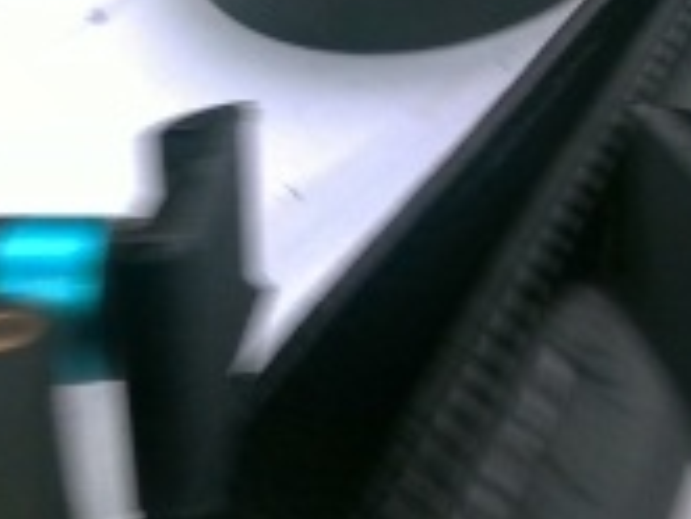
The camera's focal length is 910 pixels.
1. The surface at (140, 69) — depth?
It's about 26.1cm away.
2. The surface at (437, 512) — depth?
It's about 9.0cm away.
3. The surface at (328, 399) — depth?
It's about 9.8cm away.
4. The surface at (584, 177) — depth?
It's about 10.1cm away.
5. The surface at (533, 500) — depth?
It's about 9.6cm away.
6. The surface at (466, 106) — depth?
It's about 23.0cm away.
